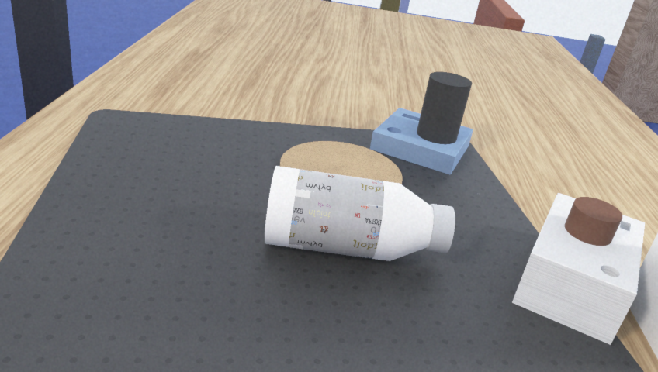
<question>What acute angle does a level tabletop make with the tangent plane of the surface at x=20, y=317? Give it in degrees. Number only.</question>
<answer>0</answer>
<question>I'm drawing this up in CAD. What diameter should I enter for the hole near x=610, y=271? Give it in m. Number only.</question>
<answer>0.010</answer>
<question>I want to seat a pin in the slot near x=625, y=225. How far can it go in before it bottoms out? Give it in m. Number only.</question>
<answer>0.004</answer>
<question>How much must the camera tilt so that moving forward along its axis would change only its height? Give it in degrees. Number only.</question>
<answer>61</answer>
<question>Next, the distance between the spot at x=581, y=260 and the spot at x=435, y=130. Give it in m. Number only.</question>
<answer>0.195</answer>
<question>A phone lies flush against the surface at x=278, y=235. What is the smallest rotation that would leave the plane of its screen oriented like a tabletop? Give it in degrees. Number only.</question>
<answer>76</answer>
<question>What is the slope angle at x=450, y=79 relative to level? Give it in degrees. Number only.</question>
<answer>0</answer>
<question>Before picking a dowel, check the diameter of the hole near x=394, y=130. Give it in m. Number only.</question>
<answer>0.013</answer>
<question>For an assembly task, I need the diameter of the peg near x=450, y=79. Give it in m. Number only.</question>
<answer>0.037</answer>
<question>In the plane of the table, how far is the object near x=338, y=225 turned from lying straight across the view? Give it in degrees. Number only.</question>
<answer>3</answer>
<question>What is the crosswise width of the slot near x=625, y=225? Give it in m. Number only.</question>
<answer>0.006</answer>
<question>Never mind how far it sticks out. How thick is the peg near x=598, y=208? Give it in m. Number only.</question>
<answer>0.029</answer>
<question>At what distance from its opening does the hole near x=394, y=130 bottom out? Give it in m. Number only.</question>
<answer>0.004</answer>
